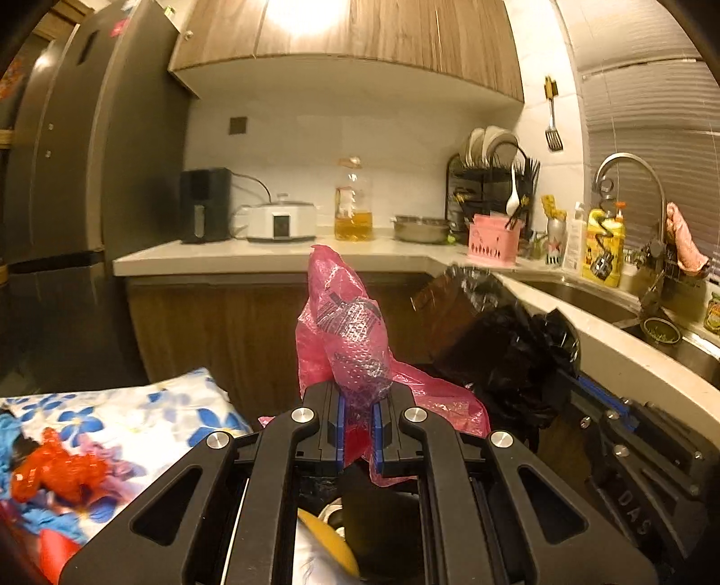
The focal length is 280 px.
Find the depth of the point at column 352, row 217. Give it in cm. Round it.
104 cm
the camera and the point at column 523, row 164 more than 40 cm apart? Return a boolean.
True
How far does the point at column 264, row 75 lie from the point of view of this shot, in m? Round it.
0.85 m
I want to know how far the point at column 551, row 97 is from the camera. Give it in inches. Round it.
27 in
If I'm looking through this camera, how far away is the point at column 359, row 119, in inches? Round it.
45 in
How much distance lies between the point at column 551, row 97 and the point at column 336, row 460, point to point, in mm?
1314 mm
